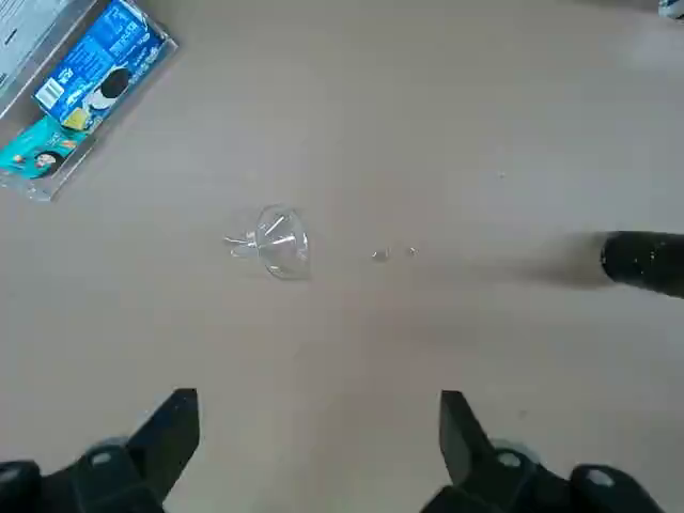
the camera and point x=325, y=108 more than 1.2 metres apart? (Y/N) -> N
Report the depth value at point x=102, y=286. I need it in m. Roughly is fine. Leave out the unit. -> 0.65
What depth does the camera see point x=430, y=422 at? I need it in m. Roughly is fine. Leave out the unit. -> 0.70
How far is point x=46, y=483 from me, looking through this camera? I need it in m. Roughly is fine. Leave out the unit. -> 0.10
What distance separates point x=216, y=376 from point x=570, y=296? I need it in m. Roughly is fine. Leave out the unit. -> 0.59
